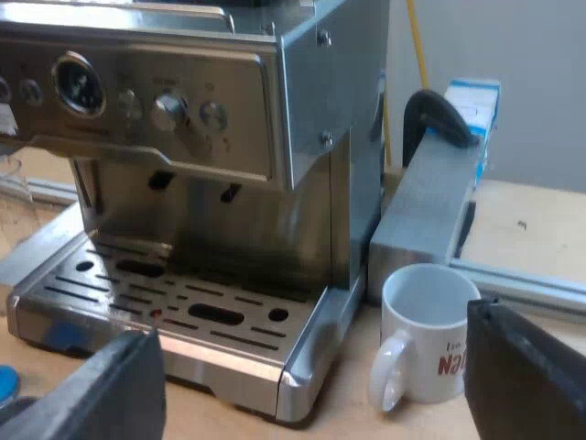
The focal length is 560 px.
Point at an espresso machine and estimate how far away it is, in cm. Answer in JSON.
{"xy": [214, 124], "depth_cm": 36.2}
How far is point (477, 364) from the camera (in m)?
0.104
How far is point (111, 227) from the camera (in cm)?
62.8
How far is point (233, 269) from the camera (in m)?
0.571
